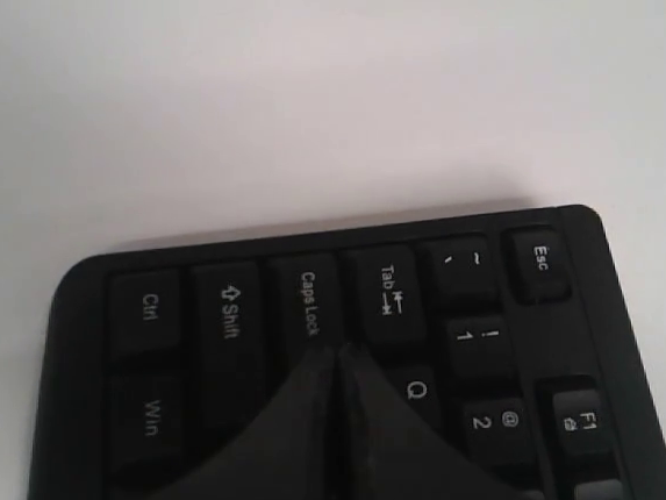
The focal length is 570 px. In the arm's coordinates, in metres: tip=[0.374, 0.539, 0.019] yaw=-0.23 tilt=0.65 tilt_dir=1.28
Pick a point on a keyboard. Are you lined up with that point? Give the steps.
Keyboard: at (489, 316)
Where the gripper would land if lowered vertically: (327, 418)
Error right in the picture ≈ 0.037 m
Error up in the picture ≈ 0.024 m
Picture right, in the arm's axes = (cos(yaw), sin(yaw)) = (cos(-0.23), sin(-0.23)) = (0.974, -0.228)
Picture up, in the arm's axes = (-sin(yaw), cos(yaw)) = (0.228, 0.974)
Move = error right · picture right + error up · picture up = 0.037 · (0.974, -0.228) + 0.024 · (0.228, 0.974) = (0.042, 0.015) m
New position = tip + move = (0.374, 0.539) + (0.042, 0.015) = (0.416, 0.554) m
Distance to move = √(0.042² + 0.015²) = 0.045 m
Lined up (within 0.02 m)? 0.045 ≥ 0.02, so no
